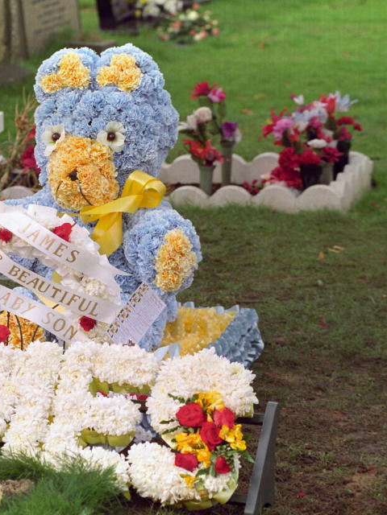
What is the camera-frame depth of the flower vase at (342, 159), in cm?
780.5
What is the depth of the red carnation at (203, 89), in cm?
737.1
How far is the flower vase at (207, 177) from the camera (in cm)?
759.8
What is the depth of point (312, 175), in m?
7.398
